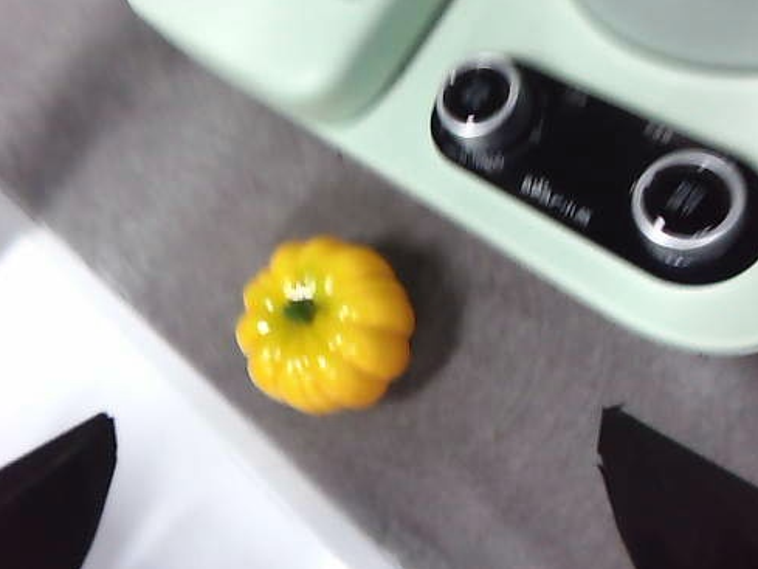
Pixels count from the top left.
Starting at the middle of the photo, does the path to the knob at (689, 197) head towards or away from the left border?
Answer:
away from
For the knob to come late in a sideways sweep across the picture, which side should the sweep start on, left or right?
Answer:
left
